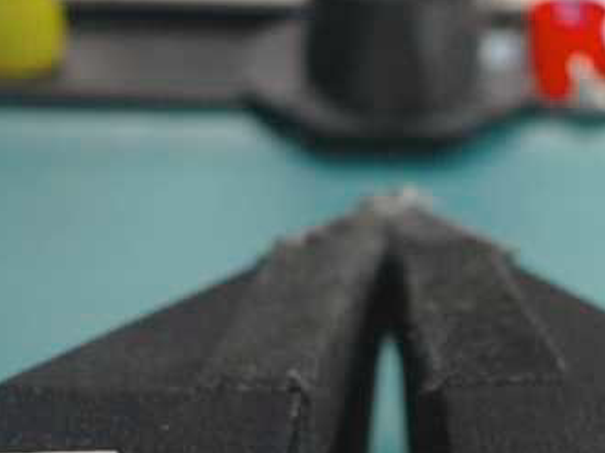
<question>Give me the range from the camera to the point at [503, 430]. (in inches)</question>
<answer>3.5 inches</answer>
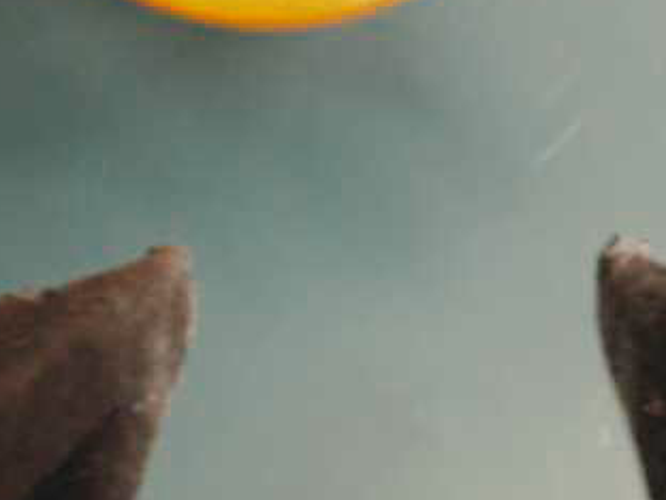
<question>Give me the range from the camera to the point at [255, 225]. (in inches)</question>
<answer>8.4 inches</answer>
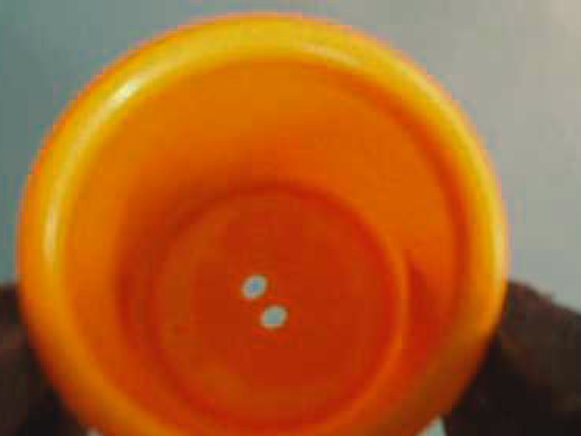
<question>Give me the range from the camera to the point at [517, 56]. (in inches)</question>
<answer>12.5 inches</answer>
